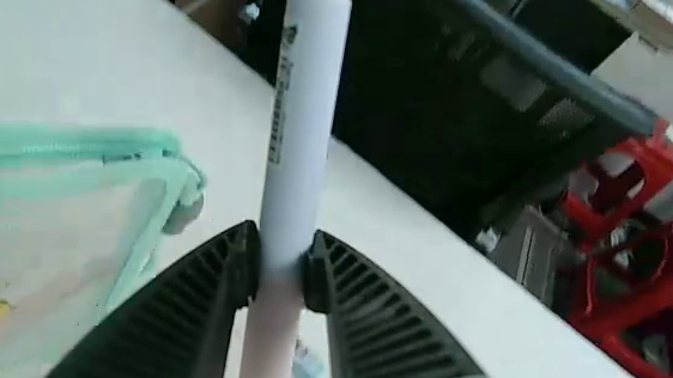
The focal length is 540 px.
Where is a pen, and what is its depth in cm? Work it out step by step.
Pixel: (291, 104)
Endpoints: (266, 171), (322, 180)
Apparent span = sqrt((322 - 266)^2 + (180 - 171)^2) = 57 px
Actual span ≈ 1.3 cm
Depth = focal length * actual span / apparent span = 540 * 1.3 / 57 = 12.3 cm
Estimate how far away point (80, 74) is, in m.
0.481
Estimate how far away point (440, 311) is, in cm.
49.3
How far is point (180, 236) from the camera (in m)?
0.426
